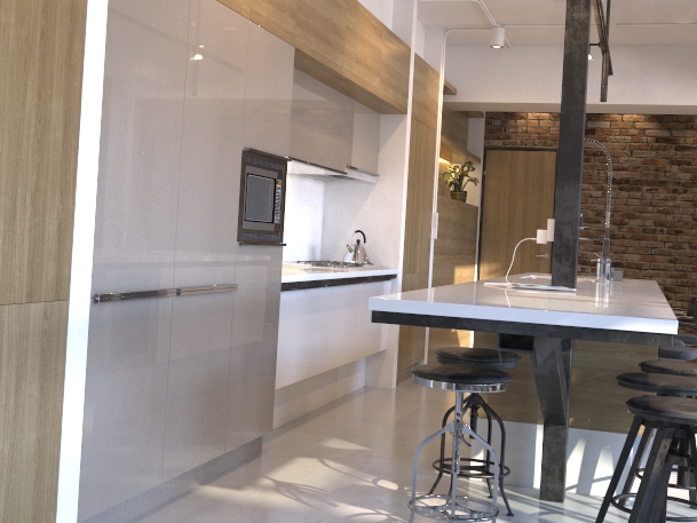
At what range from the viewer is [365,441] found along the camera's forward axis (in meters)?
5.43

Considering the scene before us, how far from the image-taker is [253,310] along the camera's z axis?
4.62 metres

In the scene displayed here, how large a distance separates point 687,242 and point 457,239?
2.47m

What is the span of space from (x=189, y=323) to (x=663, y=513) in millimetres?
1858

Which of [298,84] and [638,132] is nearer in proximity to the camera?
[298,84]

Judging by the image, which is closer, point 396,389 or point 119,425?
point 119,425

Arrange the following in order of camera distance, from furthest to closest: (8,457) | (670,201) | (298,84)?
(670,201) > (298,84) > (8,457)

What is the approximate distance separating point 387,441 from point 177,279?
2043mm

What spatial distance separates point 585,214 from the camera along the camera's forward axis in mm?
10591

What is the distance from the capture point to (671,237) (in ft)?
34.0

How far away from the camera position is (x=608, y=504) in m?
3.77

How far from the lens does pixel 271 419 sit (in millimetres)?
4950

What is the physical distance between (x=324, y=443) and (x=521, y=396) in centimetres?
118

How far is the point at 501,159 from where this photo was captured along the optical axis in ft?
35.5

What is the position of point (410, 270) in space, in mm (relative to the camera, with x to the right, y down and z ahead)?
(469, 68, 7744)

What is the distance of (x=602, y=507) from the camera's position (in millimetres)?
3777

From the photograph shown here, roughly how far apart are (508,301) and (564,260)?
1.37 metres

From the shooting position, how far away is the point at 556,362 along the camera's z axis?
12.0 ft

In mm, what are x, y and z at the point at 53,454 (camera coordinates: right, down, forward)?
(-897, 587, 3081)

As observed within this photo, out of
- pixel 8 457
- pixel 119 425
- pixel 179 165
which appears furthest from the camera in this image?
pixel 179 165

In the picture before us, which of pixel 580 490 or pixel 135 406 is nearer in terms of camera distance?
pixel 135 406

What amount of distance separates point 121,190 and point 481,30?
18.3ft

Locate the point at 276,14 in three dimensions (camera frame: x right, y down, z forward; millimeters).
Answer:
(-335, -1147, 4661)
